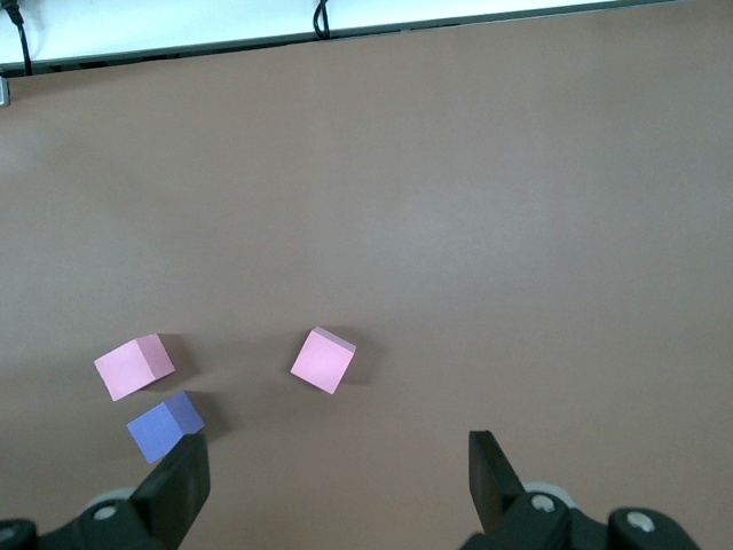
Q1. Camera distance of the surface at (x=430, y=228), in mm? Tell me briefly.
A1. The depth of the surface at (x=430, y=228) is 618 millimeters.

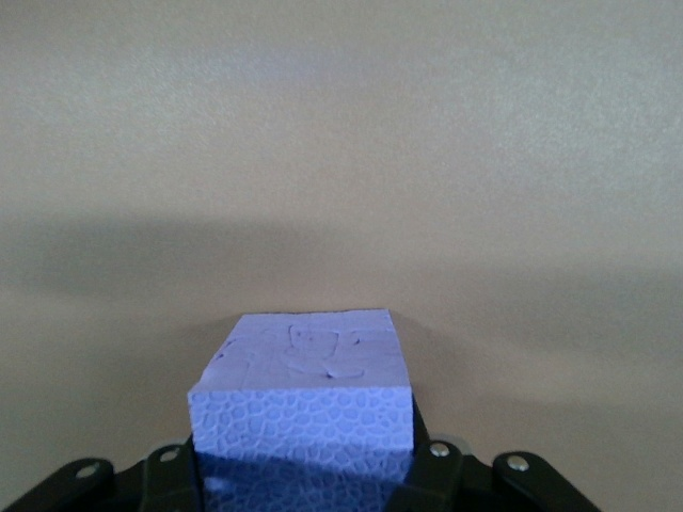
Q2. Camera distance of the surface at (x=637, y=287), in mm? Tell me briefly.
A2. The depth of the surface at (x=637, y=287) is 159 millimeters.

